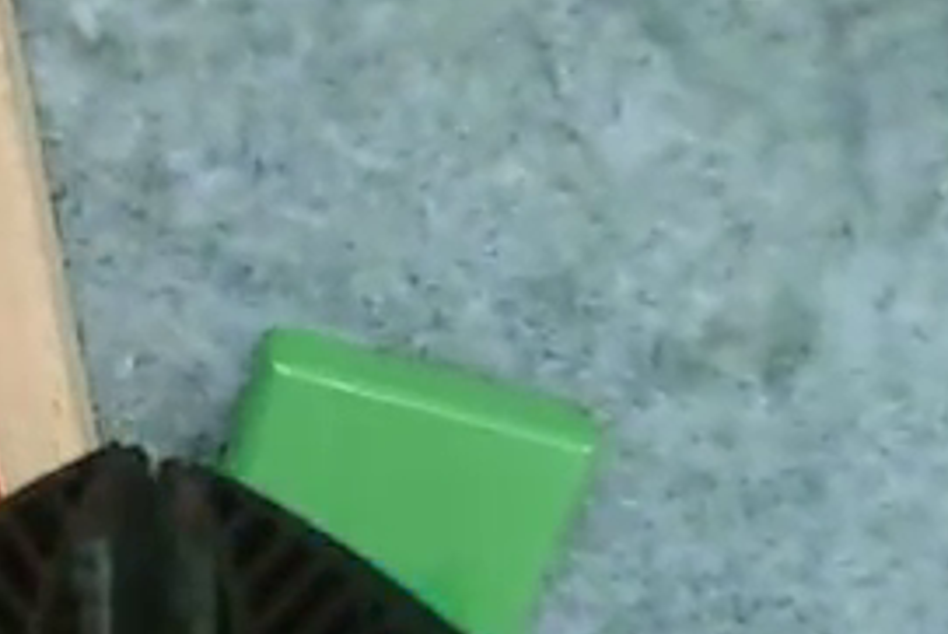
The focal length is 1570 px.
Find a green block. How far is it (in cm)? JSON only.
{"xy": [446, 474], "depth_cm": 15.8}
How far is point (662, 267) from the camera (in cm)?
15.9
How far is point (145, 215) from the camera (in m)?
0.158
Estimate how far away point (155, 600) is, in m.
0.116
